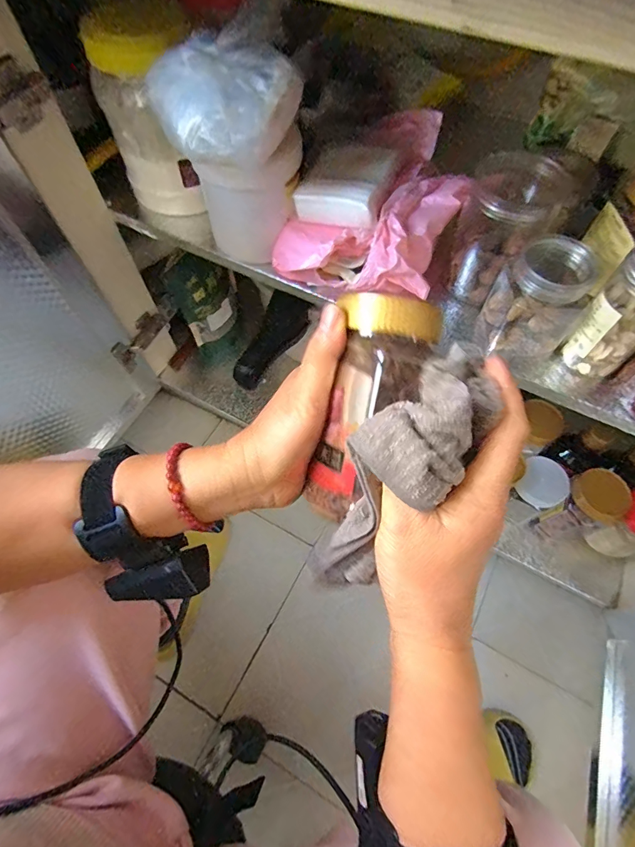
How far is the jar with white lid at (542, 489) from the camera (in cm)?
61.4
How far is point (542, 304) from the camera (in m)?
0.37
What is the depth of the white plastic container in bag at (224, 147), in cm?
41.3
